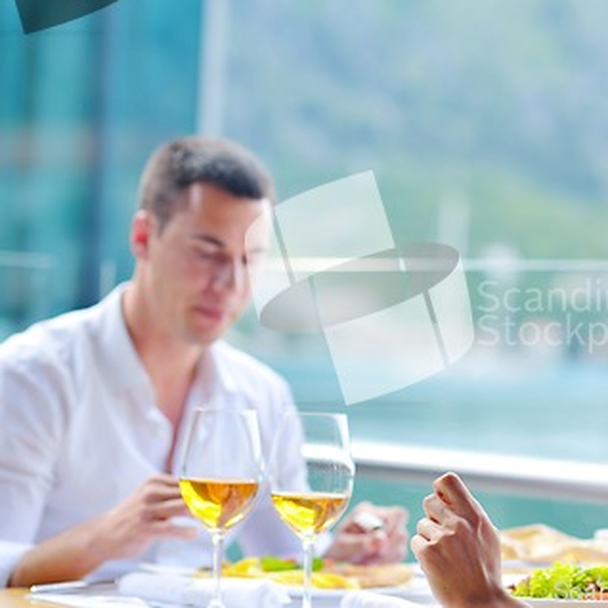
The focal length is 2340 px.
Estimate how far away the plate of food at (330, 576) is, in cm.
222.9
